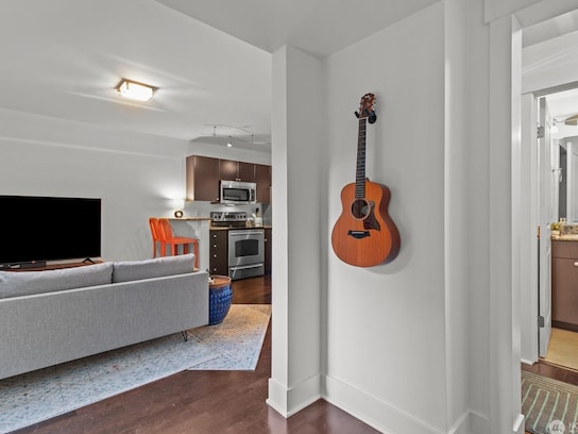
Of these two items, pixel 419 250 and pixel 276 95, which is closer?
pixel 419 250

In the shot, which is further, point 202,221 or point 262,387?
point 202,221

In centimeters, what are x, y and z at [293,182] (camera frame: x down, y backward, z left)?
(-21, -193, -3)

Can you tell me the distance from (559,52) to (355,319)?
2.22 meters

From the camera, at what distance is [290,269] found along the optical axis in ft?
6.25

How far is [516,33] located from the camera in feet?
5.11

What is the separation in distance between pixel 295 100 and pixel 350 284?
1161 millimetres

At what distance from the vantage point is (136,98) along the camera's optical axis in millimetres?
3235

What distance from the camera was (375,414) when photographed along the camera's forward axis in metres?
1.76

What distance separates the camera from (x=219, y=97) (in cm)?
350

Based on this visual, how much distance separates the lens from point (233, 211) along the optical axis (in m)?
6.27

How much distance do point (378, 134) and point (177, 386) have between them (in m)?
2.10

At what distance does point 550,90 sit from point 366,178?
168cm

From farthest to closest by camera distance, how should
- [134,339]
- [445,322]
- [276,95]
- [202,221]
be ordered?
[202,221], [134,339], [276,95], [445,322]

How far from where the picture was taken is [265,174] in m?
6.44

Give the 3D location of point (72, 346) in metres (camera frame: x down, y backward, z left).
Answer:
(0.92, -2.24, 1.54)

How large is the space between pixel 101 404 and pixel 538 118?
365cm

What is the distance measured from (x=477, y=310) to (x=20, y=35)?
11.2 feet

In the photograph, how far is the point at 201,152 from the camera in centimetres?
572

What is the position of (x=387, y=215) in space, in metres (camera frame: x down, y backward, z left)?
(-0.01, -1.71, -0.53)

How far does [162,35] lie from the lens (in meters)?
2.27

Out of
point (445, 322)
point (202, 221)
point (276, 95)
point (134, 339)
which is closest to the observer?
point (445, 322)

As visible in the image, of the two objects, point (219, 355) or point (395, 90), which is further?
point (219, 355)
